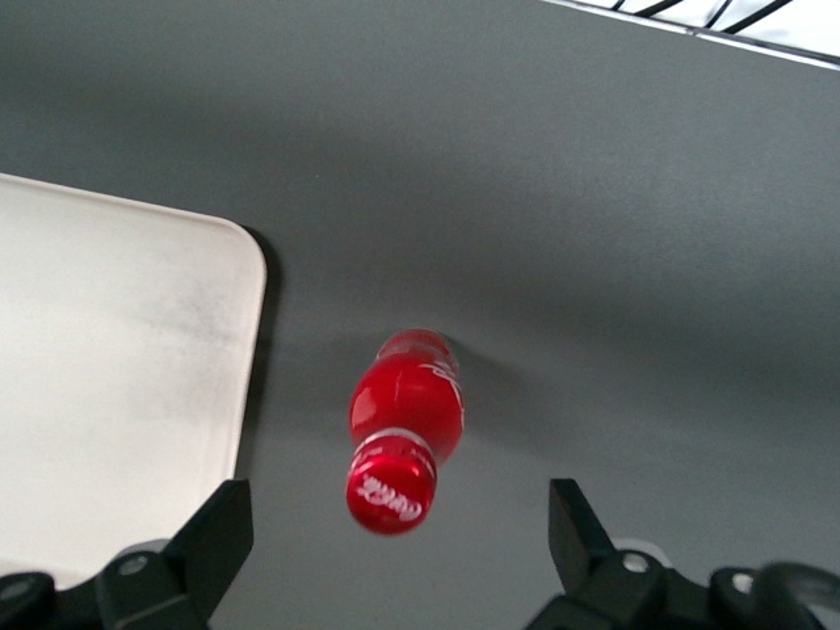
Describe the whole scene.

A small, shiny red bottle with white lettering is on a plain grey surface, with its cap toward the camera. A cream-coloured tray with rounded corners is on the left, and two black gripper fingers reach in from the bottom corners. Part of something with dark bars against a bright background shows at the top right.

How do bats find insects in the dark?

Many bats use echolocation, making calls and listening for the echoes.

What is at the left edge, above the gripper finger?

A cream tray

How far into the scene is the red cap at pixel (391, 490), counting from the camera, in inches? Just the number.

5.9

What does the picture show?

A gripper's camera looks down at a small red bottle on a grey surface, next to a pale tray.

